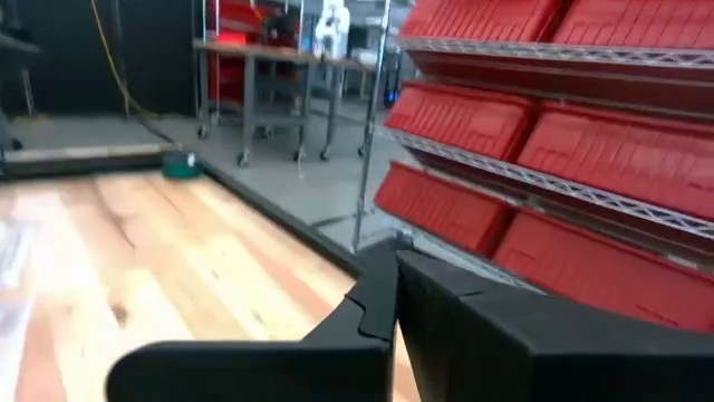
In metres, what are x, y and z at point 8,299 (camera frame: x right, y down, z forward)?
(-0.318, 0.087, 0.324)

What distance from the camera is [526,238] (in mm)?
1156

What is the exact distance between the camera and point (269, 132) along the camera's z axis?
4237 millimetres

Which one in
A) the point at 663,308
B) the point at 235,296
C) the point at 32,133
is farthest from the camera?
the point at 32,133

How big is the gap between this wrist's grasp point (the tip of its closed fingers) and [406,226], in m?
1.38

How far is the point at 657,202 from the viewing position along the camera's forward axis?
2.743 ft

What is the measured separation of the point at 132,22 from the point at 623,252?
4529 millimetres

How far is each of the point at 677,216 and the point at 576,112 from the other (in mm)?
365

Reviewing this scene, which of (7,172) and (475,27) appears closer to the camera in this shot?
(7,172)

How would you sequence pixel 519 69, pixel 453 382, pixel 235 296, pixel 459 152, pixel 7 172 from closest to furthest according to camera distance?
pixel 453 382, pixel 235 296, pixel 7 172, pixel 519 69, pixel 459 152

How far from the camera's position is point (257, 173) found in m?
2.97

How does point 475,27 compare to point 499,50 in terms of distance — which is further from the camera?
point 475,27

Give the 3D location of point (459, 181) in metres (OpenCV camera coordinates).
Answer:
(0.372, -0.080, 1.343)

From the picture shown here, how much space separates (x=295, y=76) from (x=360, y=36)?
0.84m

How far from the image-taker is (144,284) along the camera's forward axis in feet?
1.21

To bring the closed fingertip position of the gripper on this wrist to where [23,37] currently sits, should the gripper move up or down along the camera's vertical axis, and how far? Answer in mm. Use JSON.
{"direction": "up", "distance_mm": 241}

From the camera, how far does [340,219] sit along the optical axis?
234.3cm

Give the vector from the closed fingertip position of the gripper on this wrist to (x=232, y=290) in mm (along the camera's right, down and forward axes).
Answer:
(-144, 74, 270)

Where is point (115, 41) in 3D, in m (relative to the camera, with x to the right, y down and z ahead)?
(-2.503, -1.656, 3.671)

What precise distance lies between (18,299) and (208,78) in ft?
13.48

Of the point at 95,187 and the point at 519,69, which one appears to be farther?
the point at 519,69

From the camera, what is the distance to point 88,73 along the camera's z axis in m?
3.68

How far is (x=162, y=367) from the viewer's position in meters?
0.04

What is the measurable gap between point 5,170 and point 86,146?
2.86 meters

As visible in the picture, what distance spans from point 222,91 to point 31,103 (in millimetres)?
1811

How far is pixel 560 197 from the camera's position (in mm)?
1062

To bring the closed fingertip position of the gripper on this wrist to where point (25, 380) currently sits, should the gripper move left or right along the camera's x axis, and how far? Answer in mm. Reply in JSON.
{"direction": "left", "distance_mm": 247}
